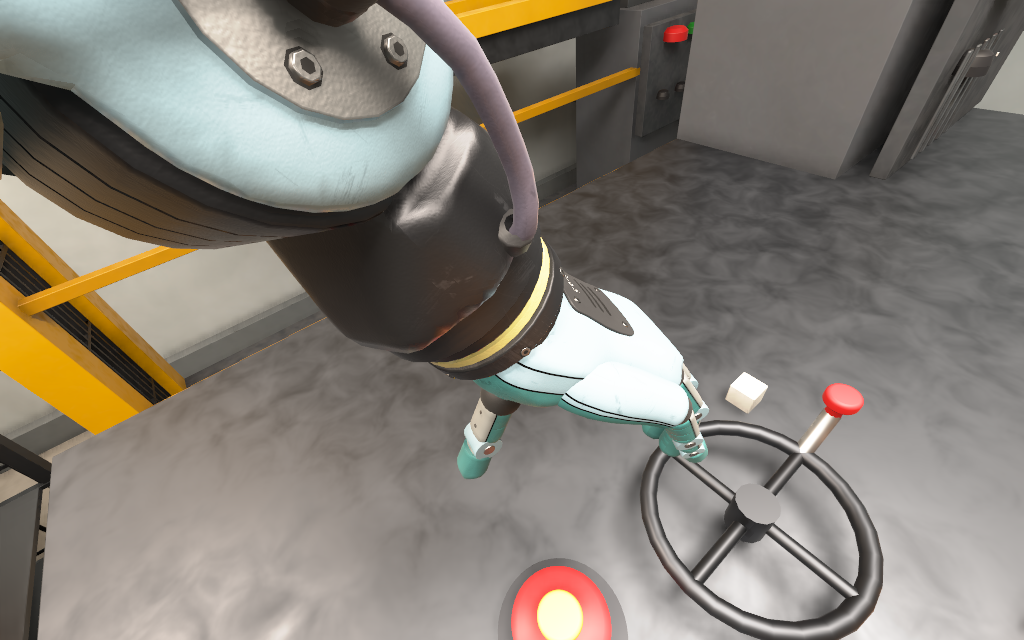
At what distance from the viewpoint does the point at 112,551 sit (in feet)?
1.534

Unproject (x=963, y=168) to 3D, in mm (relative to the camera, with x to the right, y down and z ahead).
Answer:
(901, -302, 841)

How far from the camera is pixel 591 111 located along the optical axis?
194.4 cm

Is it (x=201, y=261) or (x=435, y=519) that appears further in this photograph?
(x=201, y=261)

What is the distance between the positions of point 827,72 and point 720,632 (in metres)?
0.942

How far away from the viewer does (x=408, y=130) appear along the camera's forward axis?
3.04 inches

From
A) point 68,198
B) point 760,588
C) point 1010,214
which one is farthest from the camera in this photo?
point 1010,214

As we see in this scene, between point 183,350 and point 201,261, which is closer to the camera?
point 201,261

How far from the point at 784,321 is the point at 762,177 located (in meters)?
0.455

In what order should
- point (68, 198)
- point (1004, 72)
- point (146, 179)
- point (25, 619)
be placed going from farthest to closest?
point (1004, 72), point (25, 619), point (68, 198), point (146, 179)

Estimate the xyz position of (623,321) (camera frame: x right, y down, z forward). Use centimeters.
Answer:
(4.6, 0.1, 17.4)

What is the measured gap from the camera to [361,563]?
0.430 meters

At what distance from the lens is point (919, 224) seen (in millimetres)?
727

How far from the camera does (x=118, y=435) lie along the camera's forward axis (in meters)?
0.586

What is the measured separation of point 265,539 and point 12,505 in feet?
4.345

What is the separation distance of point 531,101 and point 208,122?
2.612m

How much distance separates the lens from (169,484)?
52.1cm

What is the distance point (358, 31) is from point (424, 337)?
0.064 m

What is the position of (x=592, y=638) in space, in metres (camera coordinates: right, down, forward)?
(0.062, 0.246, 0.326)

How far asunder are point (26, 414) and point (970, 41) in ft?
9.696

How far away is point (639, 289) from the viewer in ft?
2.251

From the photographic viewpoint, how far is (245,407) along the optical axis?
23.52 inches
